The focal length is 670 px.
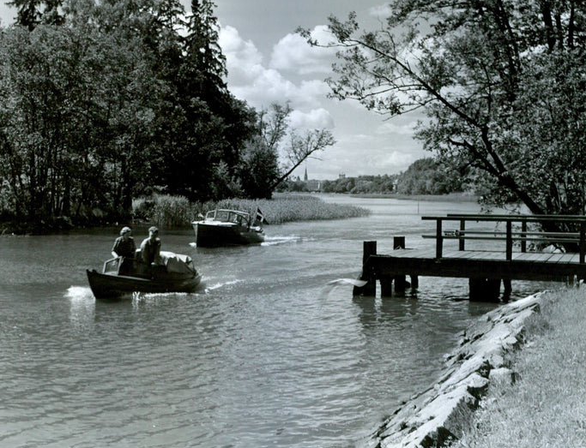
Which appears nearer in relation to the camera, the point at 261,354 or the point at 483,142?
the point at 261,354

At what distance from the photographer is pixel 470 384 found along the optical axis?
7.26 m

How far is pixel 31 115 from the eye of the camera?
43045mm

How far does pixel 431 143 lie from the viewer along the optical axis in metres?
23.5

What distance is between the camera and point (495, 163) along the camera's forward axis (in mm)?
23486

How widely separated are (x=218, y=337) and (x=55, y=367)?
145 inches

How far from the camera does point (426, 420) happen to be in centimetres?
702

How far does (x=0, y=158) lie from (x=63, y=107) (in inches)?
210

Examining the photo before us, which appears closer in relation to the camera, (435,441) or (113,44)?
(435,441)

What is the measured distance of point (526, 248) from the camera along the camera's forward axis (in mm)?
23478

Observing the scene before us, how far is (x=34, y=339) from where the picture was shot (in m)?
13.9

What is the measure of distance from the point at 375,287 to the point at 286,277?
5228mm

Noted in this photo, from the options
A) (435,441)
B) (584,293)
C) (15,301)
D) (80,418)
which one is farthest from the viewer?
(15,301)

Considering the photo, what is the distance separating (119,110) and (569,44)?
113 feet

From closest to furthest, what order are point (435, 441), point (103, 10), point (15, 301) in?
point (435, 441), point (15, 301), point (103, 10)

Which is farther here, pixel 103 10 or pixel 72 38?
pixel 103 10

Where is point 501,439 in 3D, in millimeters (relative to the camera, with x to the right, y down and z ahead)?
(1684, 1741, 5450)

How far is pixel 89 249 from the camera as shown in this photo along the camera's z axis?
32.8 m

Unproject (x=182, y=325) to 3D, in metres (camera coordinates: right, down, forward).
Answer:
(-2.62, 2.40, 15.72)

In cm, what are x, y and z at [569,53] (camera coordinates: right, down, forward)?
(830, -513, 2023)

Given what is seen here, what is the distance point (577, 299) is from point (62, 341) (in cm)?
994

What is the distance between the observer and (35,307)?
1772 centimetres

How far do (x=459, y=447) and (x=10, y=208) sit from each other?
138ft
